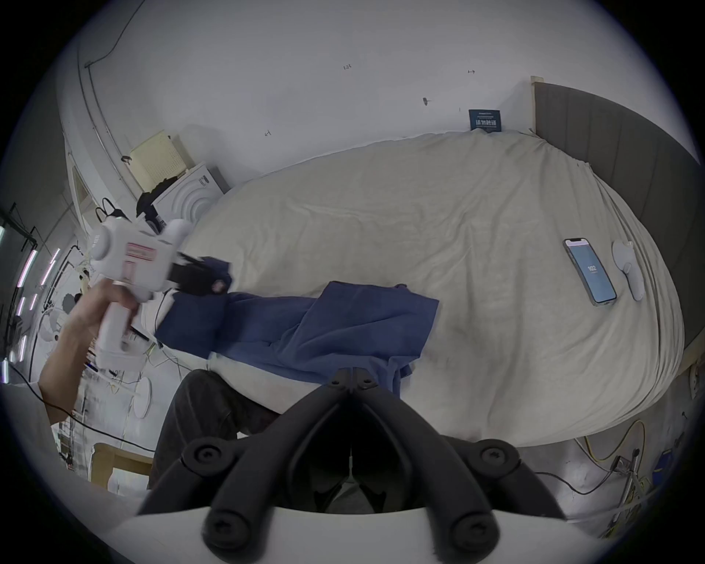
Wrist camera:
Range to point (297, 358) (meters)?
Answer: It's about 0.260m away.
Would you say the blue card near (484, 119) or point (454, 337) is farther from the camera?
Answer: The blue card near (484, 119) is the more distant one.
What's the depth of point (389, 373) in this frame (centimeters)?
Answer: It's about 20.9cm away.
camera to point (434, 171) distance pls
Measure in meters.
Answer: 0.519m.
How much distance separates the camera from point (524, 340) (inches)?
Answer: 8.1in or so.
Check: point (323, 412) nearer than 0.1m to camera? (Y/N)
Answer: Y
